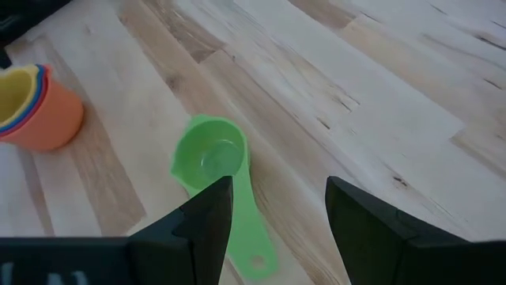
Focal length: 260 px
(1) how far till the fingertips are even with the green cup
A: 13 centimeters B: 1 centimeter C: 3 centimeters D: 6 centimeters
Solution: A
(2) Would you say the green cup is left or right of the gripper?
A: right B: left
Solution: B
